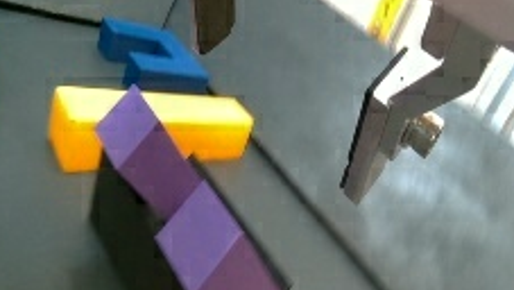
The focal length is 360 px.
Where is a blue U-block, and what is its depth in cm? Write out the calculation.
Location: (182, 69)
Endpoints: (99, 47), (205, 69)
Size in pixels = sqrt((205 - 99)**2 + (69 - 47)**2) = 108 px
Actual size ~ 13.0 cm
Distance = focal length * actual size / size in pixels = 360 * 13.0 / 108 = 43.3 cm
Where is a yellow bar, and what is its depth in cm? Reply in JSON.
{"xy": [200, 125], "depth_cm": 35.0}
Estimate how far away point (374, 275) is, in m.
0.364
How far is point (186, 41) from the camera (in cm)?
54.8
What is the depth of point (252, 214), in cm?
35.2
